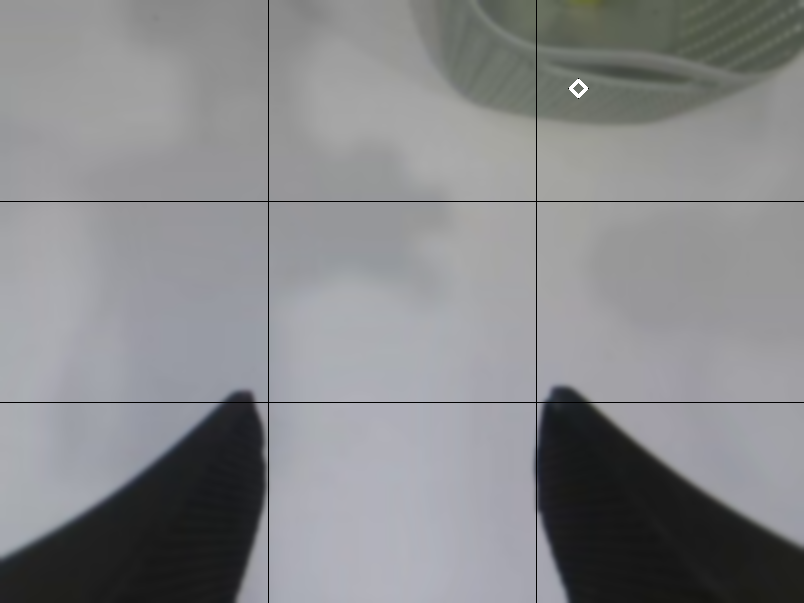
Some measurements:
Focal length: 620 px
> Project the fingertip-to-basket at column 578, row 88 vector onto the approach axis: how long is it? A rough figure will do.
About 16 cm
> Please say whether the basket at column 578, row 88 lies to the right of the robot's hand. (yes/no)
Yes
